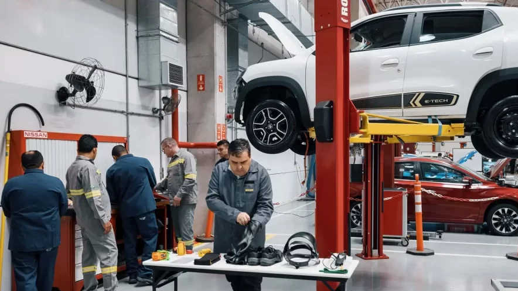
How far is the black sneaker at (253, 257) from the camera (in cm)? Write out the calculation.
Opposite edges: (255, 248), (255, 265)
True size across the line of sight ≈ 11.9 cm
Size in the image = 265 − 248 = 17 px
Focal length ≈ 410 px
Distance from the camera = focal length × true size ÷ size in the image = 410 × 11.9 ÷ 17 = 287.0 cm
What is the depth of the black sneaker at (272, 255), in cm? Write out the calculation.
Opposite edges: (260, 257), (283, 257)
True size across the line of sight ≈ 15.9 cm
Size in the image = 283 − 260 = 23 px
Distance from the camera = focal length × true size ÷ size in the image = 410 × 15.9 ÷ 23 = 283.4 cm
